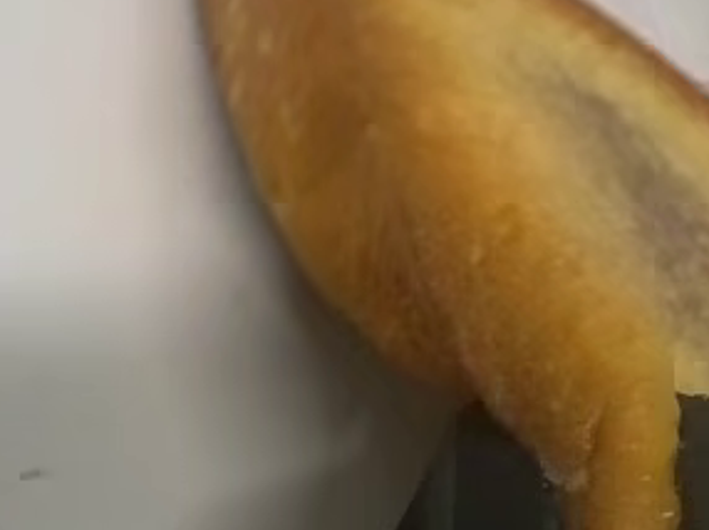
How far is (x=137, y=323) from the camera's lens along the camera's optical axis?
0.095 meters

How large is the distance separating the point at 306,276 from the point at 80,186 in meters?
0.025

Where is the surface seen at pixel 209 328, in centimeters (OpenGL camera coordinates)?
(-1.4, -0.6, -9.9)

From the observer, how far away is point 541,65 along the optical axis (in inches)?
4.92

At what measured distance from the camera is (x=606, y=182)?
116 millimetres

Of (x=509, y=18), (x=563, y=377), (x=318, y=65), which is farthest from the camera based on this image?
(x=509, y=18)

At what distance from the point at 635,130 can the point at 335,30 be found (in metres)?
0.054

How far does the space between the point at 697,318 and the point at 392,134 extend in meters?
0.048

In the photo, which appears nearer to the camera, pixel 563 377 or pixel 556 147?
pixel 563 377

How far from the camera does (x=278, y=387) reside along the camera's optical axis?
0.328 feet

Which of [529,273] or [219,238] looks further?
[219,238]

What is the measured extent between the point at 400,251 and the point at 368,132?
1.3 cm

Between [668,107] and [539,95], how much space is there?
0.047 metres

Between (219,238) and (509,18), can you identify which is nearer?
(219,238)

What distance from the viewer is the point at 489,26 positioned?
0.120 m

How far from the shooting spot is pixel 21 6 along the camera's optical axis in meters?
0.108

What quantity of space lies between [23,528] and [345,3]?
0.197ft

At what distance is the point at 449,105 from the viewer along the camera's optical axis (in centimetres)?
9.8

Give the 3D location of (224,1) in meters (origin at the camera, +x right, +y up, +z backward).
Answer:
(-0.015, 0.031, -0.120)

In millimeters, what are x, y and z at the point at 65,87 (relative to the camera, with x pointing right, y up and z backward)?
(-29, 18, -106)

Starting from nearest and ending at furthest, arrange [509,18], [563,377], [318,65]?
[563,377], [318,65], [509,18]

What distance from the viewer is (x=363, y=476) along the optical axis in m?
0.099

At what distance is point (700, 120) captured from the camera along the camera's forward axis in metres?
0.161
